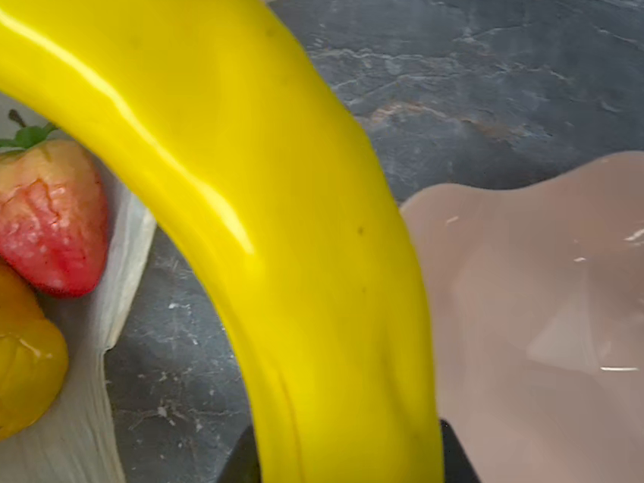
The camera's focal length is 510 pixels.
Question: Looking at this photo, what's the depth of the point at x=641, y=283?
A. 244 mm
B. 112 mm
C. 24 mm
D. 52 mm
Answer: A.

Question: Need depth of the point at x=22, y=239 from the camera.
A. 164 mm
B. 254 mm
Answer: B.

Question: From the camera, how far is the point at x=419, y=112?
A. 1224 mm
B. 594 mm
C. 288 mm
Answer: C.

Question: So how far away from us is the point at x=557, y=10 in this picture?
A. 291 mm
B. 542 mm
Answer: A.

